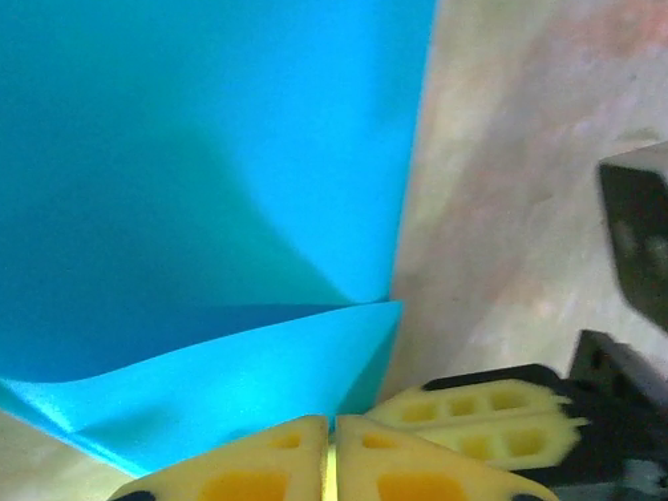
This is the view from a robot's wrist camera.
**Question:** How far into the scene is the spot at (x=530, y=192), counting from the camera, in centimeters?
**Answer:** 20.0

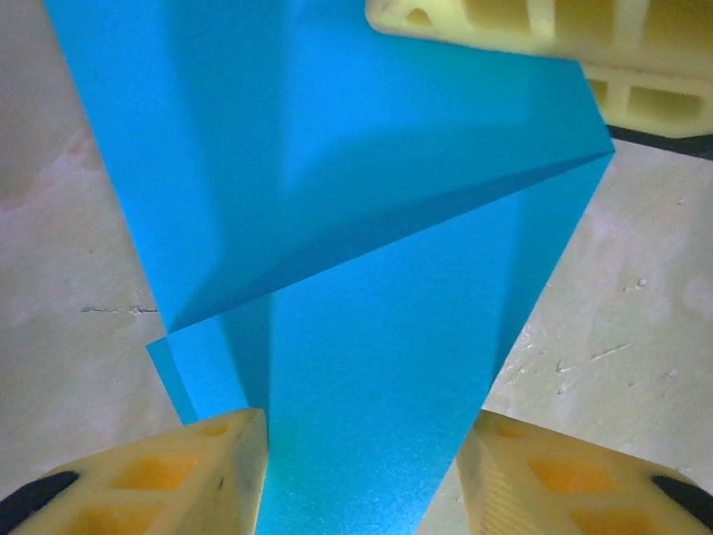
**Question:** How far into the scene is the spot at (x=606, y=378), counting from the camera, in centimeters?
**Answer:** 13.6

